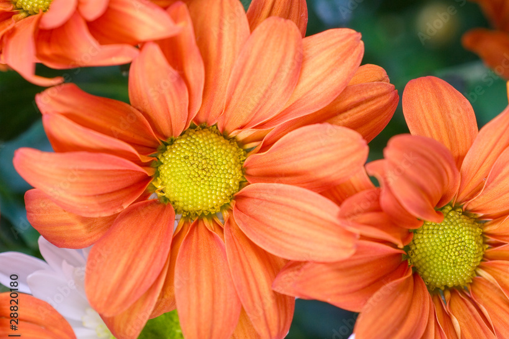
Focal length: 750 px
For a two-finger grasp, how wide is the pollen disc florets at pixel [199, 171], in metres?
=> 0.015 m
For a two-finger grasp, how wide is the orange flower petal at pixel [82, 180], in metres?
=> 0.010 m
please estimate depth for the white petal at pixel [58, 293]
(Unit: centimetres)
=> 13.3 cm
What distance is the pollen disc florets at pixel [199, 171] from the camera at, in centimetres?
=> 13.3 cm
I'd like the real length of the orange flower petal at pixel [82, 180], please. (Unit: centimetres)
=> 2.1 cm
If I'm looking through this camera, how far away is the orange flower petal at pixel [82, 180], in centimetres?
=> 11.9 cm
